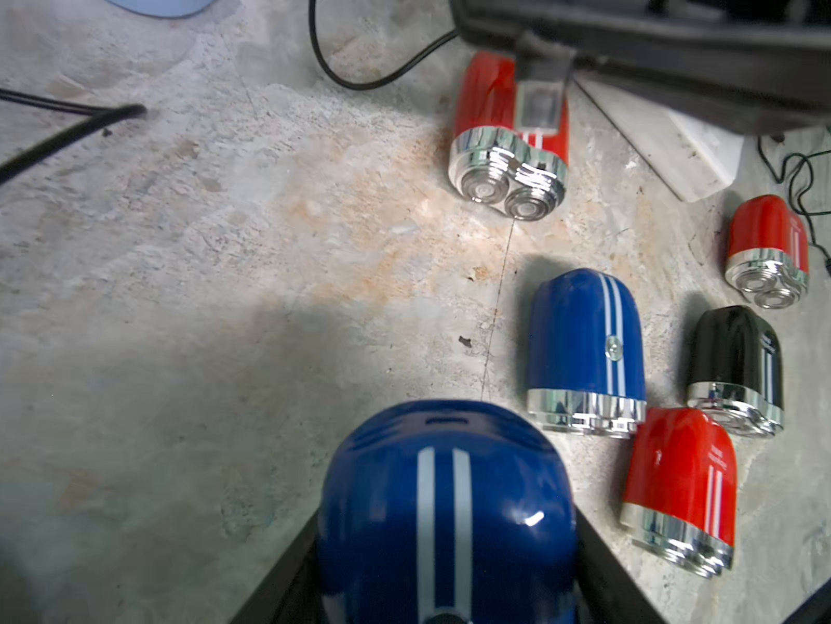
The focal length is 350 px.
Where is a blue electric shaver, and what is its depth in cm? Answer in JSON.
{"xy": [442, 485], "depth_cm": 6.3}
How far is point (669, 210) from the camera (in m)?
0.24
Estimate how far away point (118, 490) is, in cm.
10.0
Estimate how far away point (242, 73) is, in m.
0.13
